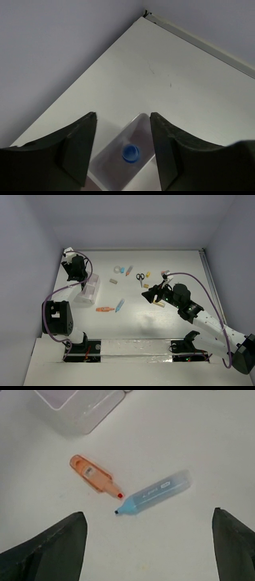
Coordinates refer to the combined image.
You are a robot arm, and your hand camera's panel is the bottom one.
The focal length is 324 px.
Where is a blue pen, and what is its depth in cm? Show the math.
Position in the image: (154, 492)
Opposite edges: (115, 513), (189, 477)
Span in pixels = √((189 - 115)² + (513 - 477)²) = 82 px
Real span ≈ 10.2 cm
Distance = focal length × real span / span in pixels = 324 × 10.2 / 82 = 40.3 cm
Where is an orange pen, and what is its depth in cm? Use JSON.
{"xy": [93, 474], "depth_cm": 44.4}
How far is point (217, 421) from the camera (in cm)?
41.0
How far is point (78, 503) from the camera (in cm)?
44.9
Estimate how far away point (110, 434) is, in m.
0.48
